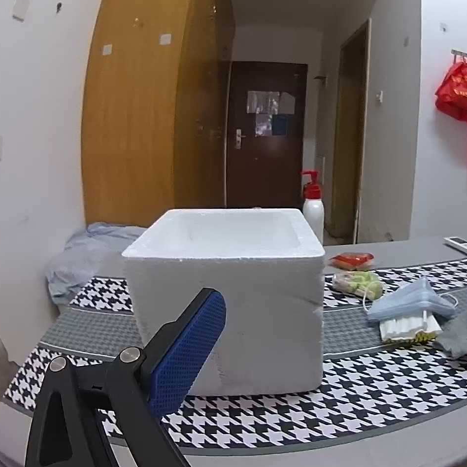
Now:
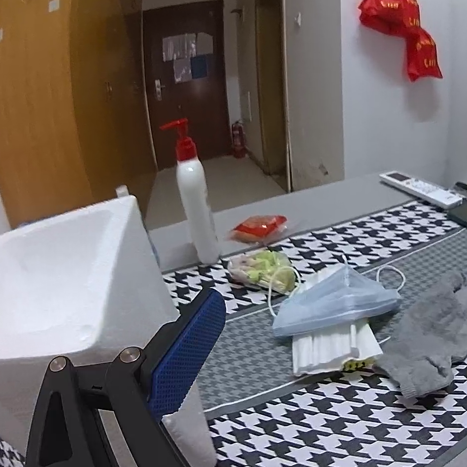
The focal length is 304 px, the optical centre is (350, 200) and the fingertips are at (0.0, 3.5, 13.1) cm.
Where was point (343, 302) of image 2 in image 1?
[421, 296]
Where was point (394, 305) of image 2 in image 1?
[450, 311]
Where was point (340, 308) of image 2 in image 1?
[418, 299]
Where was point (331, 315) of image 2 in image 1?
[411, 303]
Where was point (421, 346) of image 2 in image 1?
[465, 334]
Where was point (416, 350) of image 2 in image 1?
[462, 336]
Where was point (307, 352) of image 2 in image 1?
[392, 327]
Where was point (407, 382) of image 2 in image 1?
[456, 347]
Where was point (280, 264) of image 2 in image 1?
[373, 279]
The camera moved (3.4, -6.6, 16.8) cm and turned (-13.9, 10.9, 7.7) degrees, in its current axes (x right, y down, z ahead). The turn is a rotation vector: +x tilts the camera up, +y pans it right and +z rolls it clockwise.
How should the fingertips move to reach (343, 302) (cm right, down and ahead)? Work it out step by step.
Same point in image 1: (421, 296)
Lens distortion: small
Corrected for the turn = (421, 296) rotated by (13.9, -10.9, -7.7) degrees = (367, 212)
Shift in y = 212 − 302 = -90 px
Pixels from centre = 212 − 200 = 12 px
Depth = (focal length × move down − pixels from centre × move ahead) / shift = (304 × (-6.6) − 12 × 16.8) / (-90) = (-2006.4 − 201.6) / (-90) = -2208 / (-90) = 24.5 cm
Right of the camera ≈ -0.5 cm
Down from the camera ≈ 8.5 cm
Offset = (right, down, depth) − fingertips = (-0.5, 8.5, 24.5) − (0.0, 3.5, 13.1) = (-0.5, 5.0, 11.4) cm
Between the fingers? no
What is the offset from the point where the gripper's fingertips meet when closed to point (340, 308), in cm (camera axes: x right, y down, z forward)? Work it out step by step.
Same point in image 1: (418, 299)
Lens distortion: small
Corrected for the turn = (418, 299) rotated by (13.9, -10.9, -7.7) degrees = (364, 215)
Shift in y = 215 − 308 = -93 px
Pixels from centre = 215 − 200 = 15 px
Depth = (focal length × move down − pixels from centre × move ahead) / shift = (304 × (-6.6) − 15 × 16.8) / (-93) = (-2006.4 − 252) / (-93) = -2258.4 / (-93) = 24.3 cm
Right of the camera ≈ -0.8 cm
Down from the camera ≈ 9.0 cm
Offset = (right, down, depth) − fingertips = (-0.8, 9.0, 24.3) − (0.0, 3.5, 13.1) = (-0.8, 5.5, 11.2) cm
Between the fingers? no
